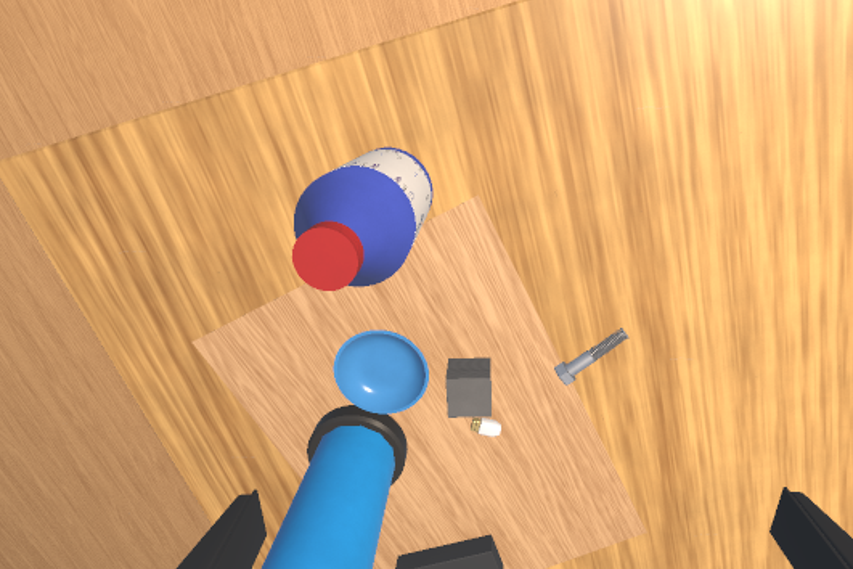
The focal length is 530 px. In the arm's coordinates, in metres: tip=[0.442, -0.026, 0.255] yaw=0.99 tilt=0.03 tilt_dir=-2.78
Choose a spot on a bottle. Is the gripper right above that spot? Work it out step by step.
Bottle: at (360, 221)
Where the gripper would land: (494, 200)
Error right in the picture ≈ -0.068 m
Error up in the picture ≈ 0.018 m (as if seen from straight overhead; perspective puts the point's pixel below the landing spot)
Picture right, in the arm's axes = (cos(yaw), sin(yaw)) = (cos(0.99), sin(0.99)) = (0.549, 0.836)
Picture up, in the arm's axes = (-sin(yaw), cos(yaw)) = (-0.836, 0.549)
Move = error right * picture right + error up * picture up = -0.068 * (0.549, 0.836) + 0.018 * (-0.836, 0.549) = (-0.052, -0.047) m
Target = tip + move = (0.442, -0.026) + (-0.052, -0.047) = (0.390, -0.073) m
Length of the move = sqrt((-0.052)^2 + (-0.047)^2) = 0.070 m
Lined up (within 0.02 m)? 0.070 >= 0.02, so no
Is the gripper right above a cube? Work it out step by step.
Cube: at (468, 388)
Where the gripper would land: (494, 200)
Error right in the picture ≈ -0.019 m
Error up in the picture ≈ -0.145 m
Picture right, in the arm's axes = (cos(yaw), sin(yaw)) = (cos(0.99), sin(0.99)) = (0.549, 0.836)
Picture up, in the arm's axes = (-sin(yaw), cos(yaw)) = (-0.836, 0.549)
Move = error right * picture right + error up * picture up = -0.019 * (0.549, 0.836) + (-0.145) * (-0.836, 0.549) = (0.111, -0.095) m
Target = tip + move = (0.442, -0.026) + (0.111, -0.095) = (0.553, -0.121) m
Length of the move = sqrt(0.111^2 + (-0.095)^2) = 0.146 m
Lined up (within 0.02 m)? 0.146 >= 0.02, so no
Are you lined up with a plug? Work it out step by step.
Plug: at (485, 426)
Where the gripper would land: (494, 200)
Error right in the picture ≈ -0.004 m
Error up in the picture ≈ -0.201 m
Picture right, in the arm's axes = (cos(yaw), sin(yaw)) = (cos(0.99), sin(0.99)) = (0.549, 0.836)
Picture up, in the arm's axes = (-sin(yaw), cos(yaw)) = (-0.836, 0.549)
Move = error right * picture right + error up * picture up = -0.004 * (0.549, 0.836) + (-0.201) * (-0.836, 0.549) = (0.166, -0.114) m
Target = tip + move = (0.442, -0.026) + (0.166, -0.114) = (0.608, -0.140) m
Length of the move = sqrt(0.166^2 + (-0.114)^2) = 0.201 m
Lined up (within 0.02 m)? 0.201 >= 0.02, so no
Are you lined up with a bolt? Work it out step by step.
Bolt: at (588, 357)
Where the gripper would land: (494, 200)
Error right in the picture ≈ 0.082 m
Error up in the picture ≈ -0.128 m
Picture right, in the arm's axes = (cos(yaw), sin(yaw)) = (cos(0.99), sin(0.99)) = (0.549, 0.836)
Picture up, in the arm's axes = (-sin(yaw), cos(yaw)) = (-0.836, 0.549)
Move = error right * picture right + error up * picture up = 0.082 * (0.549, 0.836) + (-0.128) * (-0.836, 0.549) = (0.152, -0.002) m
Target = tip + move = (0.442, -0.026) + (0.152, -0.002) = (0.594, -0.028) m
Length of the move = sqrt(0.152^2 + (-0.002)^2) = 0.152 m
Lined up (within 0.02 m)? 0.152 >= 0.02, so no
